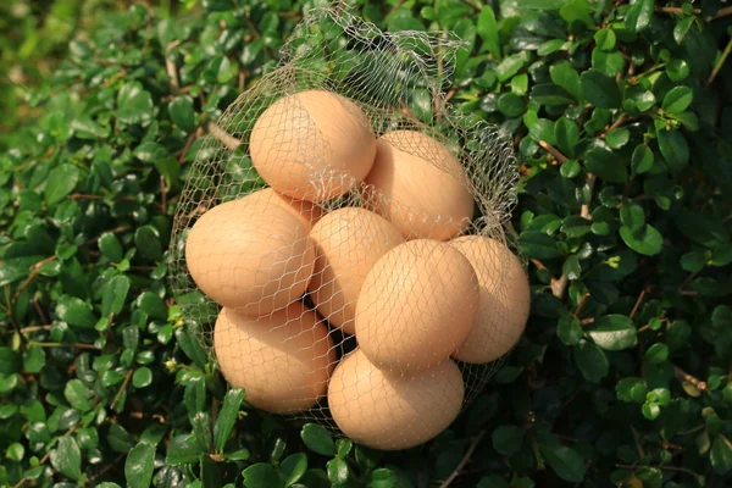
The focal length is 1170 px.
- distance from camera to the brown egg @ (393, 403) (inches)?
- 19.0 inches.
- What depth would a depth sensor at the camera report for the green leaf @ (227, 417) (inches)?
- 19.3 inches.
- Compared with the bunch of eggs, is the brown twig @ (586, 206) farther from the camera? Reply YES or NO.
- YES.
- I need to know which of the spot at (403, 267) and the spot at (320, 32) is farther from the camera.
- The spot at (320, 32).
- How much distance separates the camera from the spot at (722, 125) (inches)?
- 23.7 inches.
